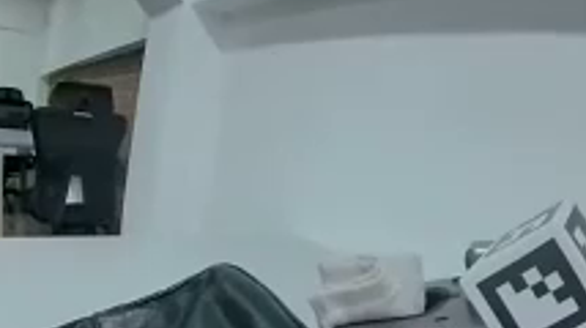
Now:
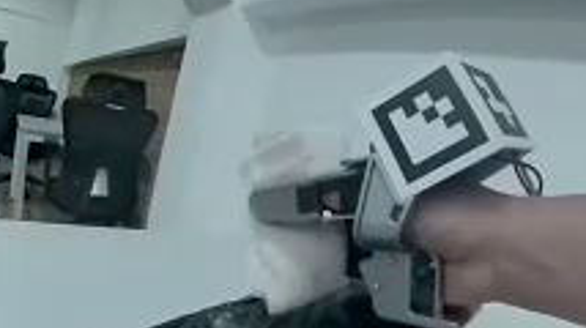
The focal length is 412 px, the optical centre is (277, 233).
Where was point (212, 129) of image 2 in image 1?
[173, 129]
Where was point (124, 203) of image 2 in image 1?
[101, 209]
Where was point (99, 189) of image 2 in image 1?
[75, 197]
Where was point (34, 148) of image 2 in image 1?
[10, 161]
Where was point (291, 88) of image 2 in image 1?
[246, 82]
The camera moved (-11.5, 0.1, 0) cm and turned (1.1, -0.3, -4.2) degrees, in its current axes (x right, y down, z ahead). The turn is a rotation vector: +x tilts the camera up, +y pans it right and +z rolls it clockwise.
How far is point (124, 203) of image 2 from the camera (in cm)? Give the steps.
In image 1: (101, 209)
Lens distortion: too large to triangulate
Depth by eye: about 232.9 cm
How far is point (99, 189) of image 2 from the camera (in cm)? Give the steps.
In image 1: (75, 197)
Lens distortion: too large to triangulate
Depth by eye: about 220.0 cm
